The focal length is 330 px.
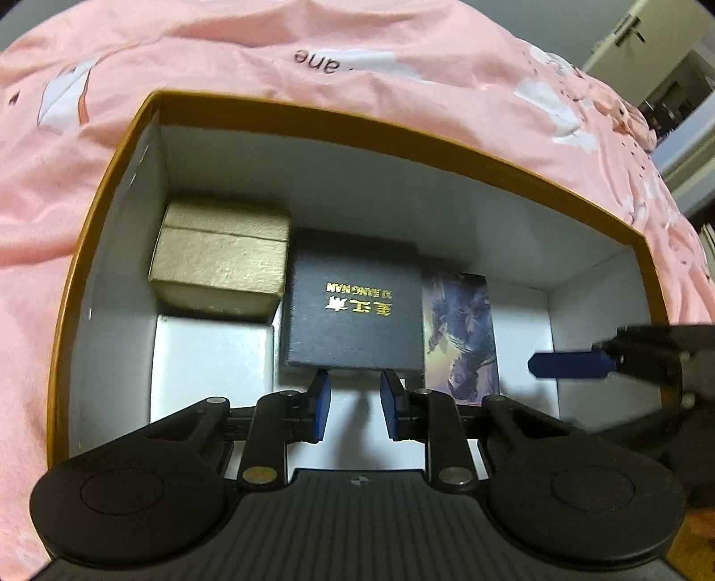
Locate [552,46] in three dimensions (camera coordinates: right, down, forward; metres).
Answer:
(1.010, -1.321, 1.151)

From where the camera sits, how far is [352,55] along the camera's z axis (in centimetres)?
28.1

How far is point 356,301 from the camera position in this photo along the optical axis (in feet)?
0.533

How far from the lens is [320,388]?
4.55 inches

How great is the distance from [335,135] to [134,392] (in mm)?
119

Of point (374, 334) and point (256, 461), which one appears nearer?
point (256, 461)

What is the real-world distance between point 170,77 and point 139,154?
0.146 meters

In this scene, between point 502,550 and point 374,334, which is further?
point 374,334

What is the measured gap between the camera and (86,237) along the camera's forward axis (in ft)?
0.199

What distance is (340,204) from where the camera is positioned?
0.145 metres

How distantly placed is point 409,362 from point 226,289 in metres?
0.094

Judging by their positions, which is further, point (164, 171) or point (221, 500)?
point (164, 171)

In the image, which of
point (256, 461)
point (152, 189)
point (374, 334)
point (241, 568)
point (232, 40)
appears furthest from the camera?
point (232, 40)

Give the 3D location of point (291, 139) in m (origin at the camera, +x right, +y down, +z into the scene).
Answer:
(-0.024, -0.055, 0.106)

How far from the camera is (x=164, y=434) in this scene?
70 mm

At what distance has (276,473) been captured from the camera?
0.062 metres

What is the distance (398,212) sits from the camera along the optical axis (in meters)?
0.154

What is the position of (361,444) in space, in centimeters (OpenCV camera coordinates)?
(0.1, 8.0, 17.1)

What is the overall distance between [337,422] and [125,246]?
0.439ft

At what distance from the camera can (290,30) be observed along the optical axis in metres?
0.261

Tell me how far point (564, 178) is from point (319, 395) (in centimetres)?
39.8

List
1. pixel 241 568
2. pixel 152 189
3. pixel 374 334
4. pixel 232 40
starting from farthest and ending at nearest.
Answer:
1. pixel 232 40
2. pixel 374 334
3. pixel 152 189
4. pixel 241 568

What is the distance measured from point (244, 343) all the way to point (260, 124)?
3.62 inches
